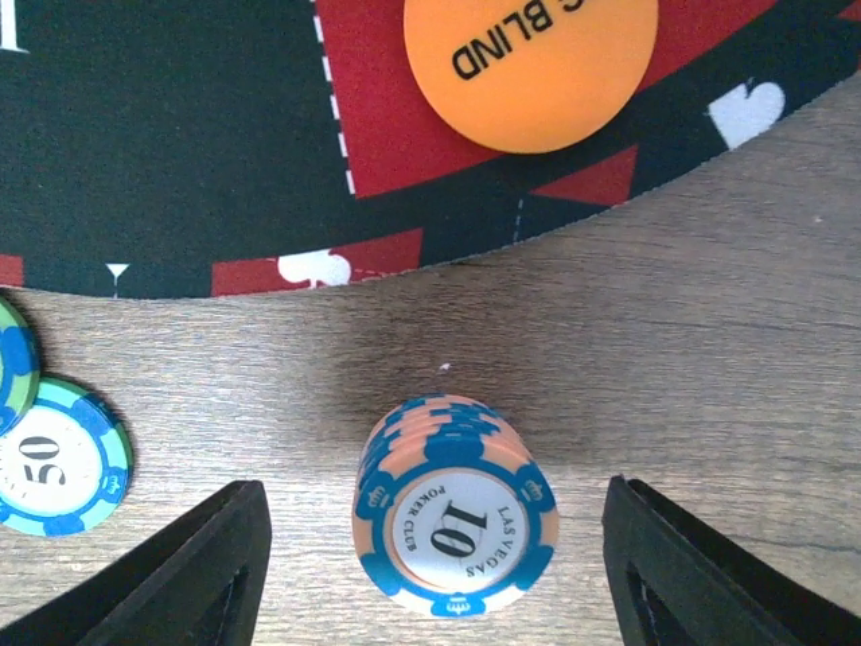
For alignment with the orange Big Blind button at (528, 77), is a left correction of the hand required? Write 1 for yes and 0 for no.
0

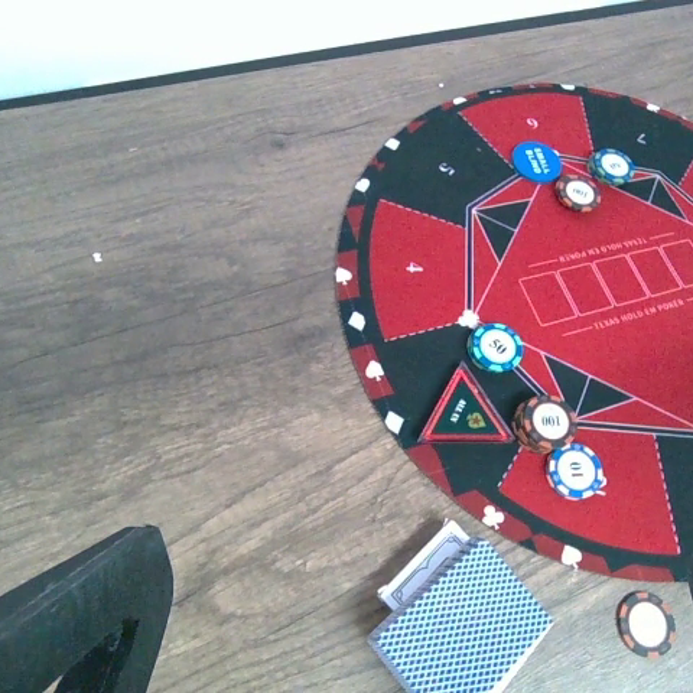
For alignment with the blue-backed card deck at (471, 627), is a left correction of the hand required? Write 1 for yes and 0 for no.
0

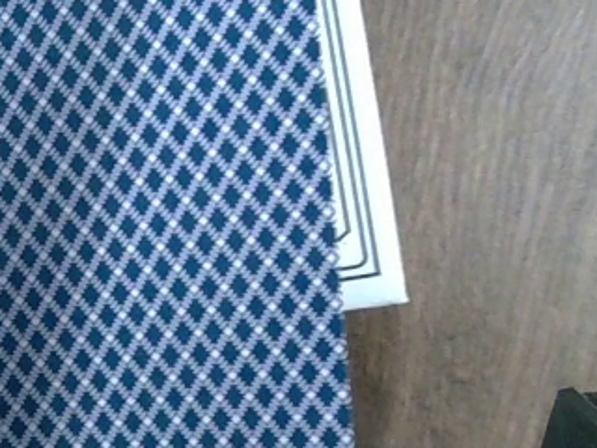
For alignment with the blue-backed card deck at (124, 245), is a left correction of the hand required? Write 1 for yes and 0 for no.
1

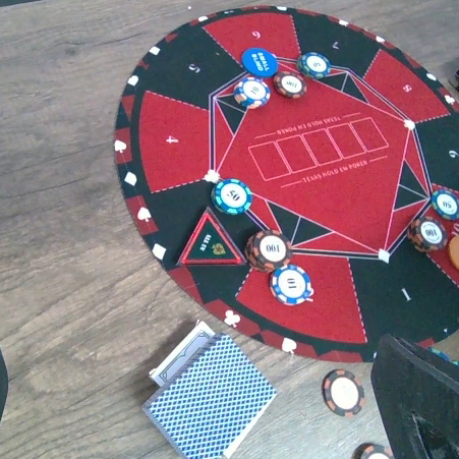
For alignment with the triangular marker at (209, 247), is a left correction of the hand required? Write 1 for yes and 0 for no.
0

